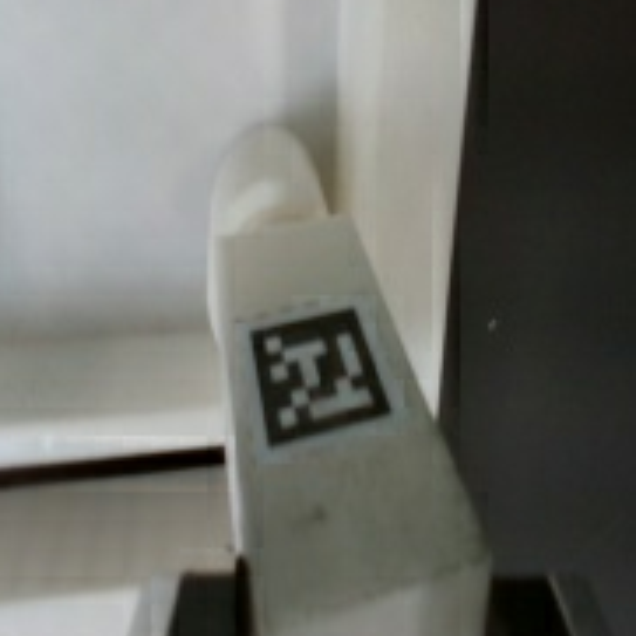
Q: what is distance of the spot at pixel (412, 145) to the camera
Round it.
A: It's roughly 13 cm from the lens.
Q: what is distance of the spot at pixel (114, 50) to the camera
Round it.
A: It's roughly 14 cm from the lens.
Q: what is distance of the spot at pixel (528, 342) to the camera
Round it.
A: It's roughly 19 cm from the lens.
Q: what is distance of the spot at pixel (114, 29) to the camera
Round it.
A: It's roughly 14 cm from the lens.
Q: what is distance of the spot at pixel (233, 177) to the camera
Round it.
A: It's roughly 15 cm from the lens.
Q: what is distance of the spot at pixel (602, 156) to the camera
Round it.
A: It's roughly 17 cm from the lens.
